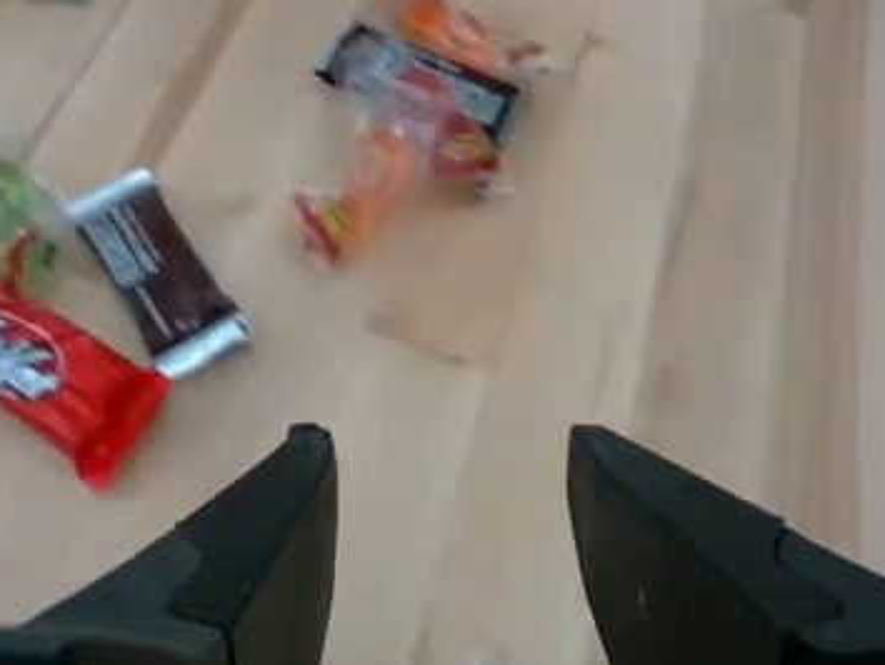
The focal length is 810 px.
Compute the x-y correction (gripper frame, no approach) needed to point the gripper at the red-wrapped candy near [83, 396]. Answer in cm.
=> 10 centimeters left / 5 centimeters down
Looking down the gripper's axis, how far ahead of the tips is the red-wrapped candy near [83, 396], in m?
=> 0.12 meters
